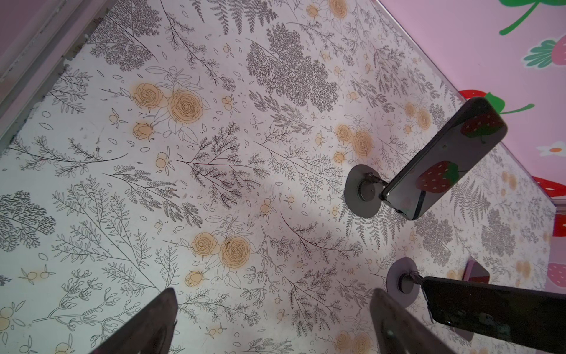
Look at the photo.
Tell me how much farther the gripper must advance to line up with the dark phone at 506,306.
About 3.4 inches.
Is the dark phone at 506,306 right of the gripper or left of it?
Should be right.
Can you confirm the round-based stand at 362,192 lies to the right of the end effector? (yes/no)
yes
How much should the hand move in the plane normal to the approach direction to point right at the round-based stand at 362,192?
Move 5.5 inches to the right and 2.7 inches down.
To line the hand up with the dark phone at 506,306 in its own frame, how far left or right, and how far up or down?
The sideways and vertical offset from the gripper's axis to the dark phone at 506,306 is 10.8 inches to the right and 5.6 inches down.
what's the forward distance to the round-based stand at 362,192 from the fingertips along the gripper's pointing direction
Close to 8.5 inches.
